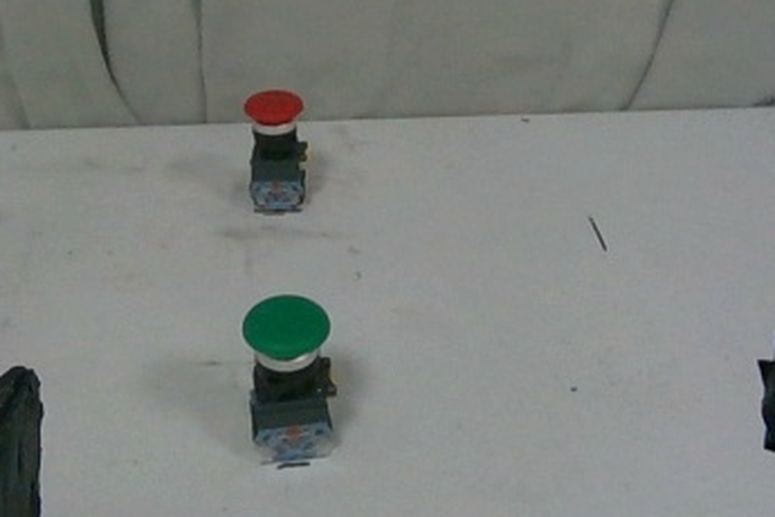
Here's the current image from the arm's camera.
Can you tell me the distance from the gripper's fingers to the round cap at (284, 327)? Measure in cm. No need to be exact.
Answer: 29 cm
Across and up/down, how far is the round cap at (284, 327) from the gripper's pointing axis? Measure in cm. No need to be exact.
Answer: left: 1 cm and down: 18 cm
